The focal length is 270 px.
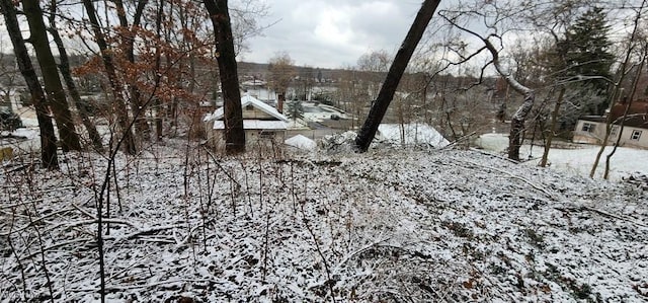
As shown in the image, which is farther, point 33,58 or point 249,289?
point 33,58

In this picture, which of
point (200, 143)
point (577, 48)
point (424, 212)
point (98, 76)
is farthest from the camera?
point (577, 48)

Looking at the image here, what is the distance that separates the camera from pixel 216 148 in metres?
4.90

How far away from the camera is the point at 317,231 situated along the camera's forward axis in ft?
7.74

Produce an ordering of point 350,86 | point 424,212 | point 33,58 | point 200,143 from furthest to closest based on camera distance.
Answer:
point 350,86 → point 33,58 → point 200,143 → point 424,212

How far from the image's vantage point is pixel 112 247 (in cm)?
195

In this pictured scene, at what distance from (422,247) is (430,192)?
4.51ft

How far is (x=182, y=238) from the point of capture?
211 centimetres

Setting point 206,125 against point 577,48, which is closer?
point 206,125

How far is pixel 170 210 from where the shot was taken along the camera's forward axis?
252cm

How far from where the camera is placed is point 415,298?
165 centimetres

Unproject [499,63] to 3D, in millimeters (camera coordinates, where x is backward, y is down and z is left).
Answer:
(-6723, -2229, -4445)

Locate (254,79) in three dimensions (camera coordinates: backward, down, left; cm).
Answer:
(-2270, -614, 593)

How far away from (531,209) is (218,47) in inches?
193

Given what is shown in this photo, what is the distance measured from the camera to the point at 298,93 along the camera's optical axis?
43.2 meters

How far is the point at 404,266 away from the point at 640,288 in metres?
1.66

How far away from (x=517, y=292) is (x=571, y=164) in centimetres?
1347

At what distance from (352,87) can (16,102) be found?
22765 mm

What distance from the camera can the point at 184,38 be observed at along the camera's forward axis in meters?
5.11

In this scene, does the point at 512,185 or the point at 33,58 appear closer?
the point at 512,185

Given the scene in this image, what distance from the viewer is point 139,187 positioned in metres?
2.99

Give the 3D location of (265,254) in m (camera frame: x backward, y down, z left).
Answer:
(-1.94, 0.75, 0.42)

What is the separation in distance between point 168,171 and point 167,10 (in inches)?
286
